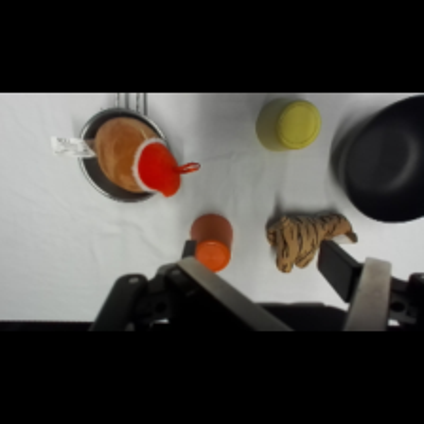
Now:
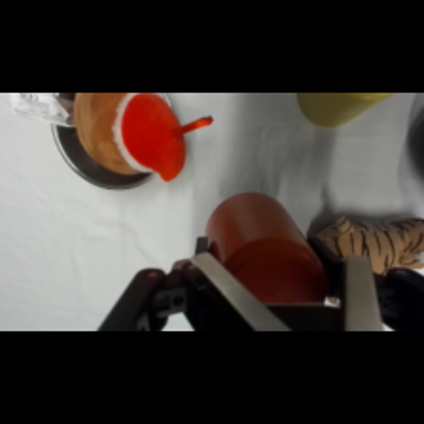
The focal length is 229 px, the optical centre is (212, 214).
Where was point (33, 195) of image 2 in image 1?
[57, 205]
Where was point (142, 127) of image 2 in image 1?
[152, 167]
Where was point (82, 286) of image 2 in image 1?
[100, 271]
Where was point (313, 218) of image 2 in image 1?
[269, 214]
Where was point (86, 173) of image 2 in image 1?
[106, 191]
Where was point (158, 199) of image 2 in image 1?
[157, 205]
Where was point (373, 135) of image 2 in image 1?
[308, 157]
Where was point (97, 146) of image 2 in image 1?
[118, 177]
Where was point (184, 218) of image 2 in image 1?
[178, 218]
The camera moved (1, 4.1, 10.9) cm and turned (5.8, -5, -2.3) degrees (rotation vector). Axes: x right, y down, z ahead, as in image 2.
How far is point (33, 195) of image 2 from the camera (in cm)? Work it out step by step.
Match in image 1: (57, 205)
Lens distortion: small
With the camera's turn undone = (57, 205) rotated by (-5.8, 5, 2.3) degrees = (85, 223)
Disparity in x = 85 - 33 = 52 px
Pixels from centre = 85 - 212 = -127 px
Depth = (focal length · move right - pixels from centre · move ahead) / disparity = (229 · 1 - (-127) · 10.9) / 52 = (229 - (-1384.3)) / 52 = 1613.3 / 52 = 31.0 cm
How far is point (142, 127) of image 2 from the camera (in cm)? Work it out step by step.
Match in image 1: (152, 167)
Lens distortion: small
With the camera's turn undone = (152, 167) rotated by (-5.8, 5, 2.3) degrees = (175, 190)
Disparity in y = 190 - 127 = 63 px
Pixels from centre = 190 - 214 = -24 px
Depth = (focal length · move down - pixels from centre · move ahead) / disparity = (229 · 4.1 - (-24) · 10.9) / 63 = (938.9 - (-261.6)) / 63 = 1200.5 / 63 = 19.1 cm
